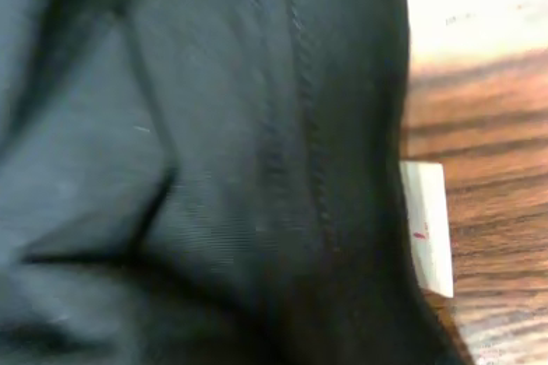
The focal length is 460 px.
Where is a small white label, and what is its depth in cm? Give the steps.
Position in the image: (425, 246)
Opposite edges: (421, 163), (438, 294)
Span in the image = √((438 - 421)² + (294 - 163)²) = 132 px
Actual span ≈ 2.8 cm
Distance = focal length × actual span / span in the image = 460 × 2.8 / 132 = 9.8 cm
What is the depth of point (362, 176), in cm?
9.0
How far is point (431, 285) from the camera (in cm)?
9.5
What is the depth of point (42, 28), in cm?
9.2
